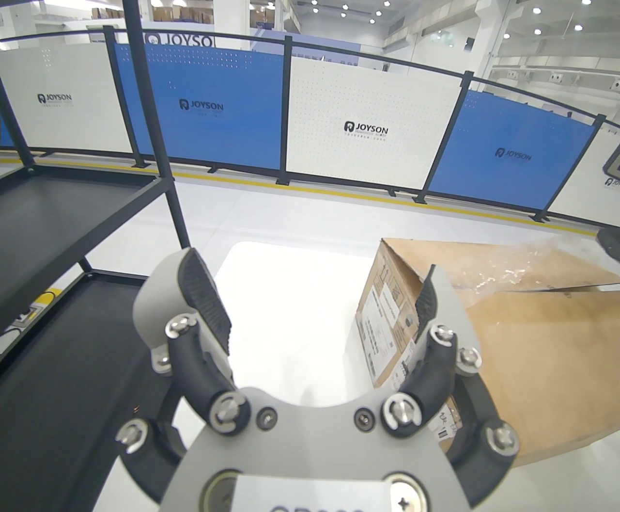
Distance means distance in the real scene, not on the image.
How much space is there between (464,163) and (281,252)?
2.529 metres

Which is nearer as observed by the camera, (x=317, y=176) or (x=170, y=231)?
(x=170, y=231)

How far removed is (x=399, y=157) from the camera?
7.473 ft

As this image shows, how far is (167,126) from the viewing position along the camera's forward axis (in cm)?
212.4

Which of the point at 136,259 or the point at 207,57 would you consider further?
the point at 207,57

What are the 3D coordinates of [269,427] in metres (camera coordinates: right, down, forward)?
(-0.012, 0.044, 0.057)

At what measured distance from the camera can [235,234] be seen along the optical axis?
1662 mm

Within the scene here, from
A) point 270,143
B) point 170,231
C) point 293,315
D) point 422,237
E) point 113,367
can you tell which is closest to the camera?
point 293,315

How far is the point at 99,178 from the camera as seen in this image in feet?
1.611

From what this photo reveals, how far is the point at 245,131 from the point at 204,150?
481 millimetres

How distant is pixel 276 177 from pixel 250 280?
220.8 centimetres

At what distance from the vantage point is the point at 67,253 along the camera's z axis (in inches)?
11.62

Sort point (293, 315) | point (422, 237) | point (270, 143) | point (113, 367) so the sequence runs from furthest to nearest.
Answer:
point (270, 143), point (422, 237), point (113, 367), point (293, 315)

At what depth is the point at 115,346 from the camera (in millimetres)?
544

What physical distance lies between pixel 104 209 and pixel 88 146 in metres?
2.807

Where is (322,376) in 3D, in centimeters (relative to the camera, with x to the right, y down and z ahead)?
(1.0, 16.8, 32.2)

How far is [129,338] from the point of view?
566 mm

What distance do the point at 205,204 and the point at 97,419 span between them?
177.3 cm

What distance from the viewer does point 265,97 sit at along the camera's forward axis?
6.474 ft

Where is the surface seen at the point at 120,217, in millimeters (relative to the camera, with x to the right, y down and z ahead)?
(-336, -66, 383)

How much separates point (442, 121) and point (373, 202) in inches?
36.92

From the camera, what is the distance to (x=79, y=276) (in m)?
0.676
